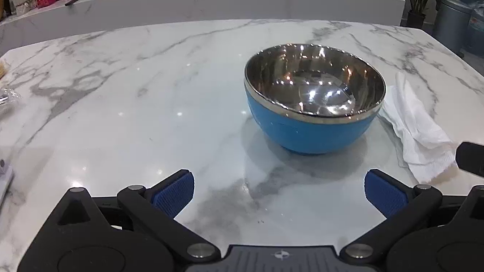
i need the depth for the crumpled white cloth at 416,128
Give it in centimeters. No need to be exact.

about 28 cm

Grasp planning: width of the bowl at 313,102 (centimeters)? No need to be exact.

about 12 cm

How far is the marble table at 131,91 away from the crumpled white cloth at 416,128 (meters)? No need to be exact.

about 0.36 m

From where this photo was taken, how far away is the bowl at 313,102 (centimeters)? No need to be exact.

about 26 cm

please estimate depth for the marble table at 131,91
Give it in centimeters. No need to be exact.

about 32 cm

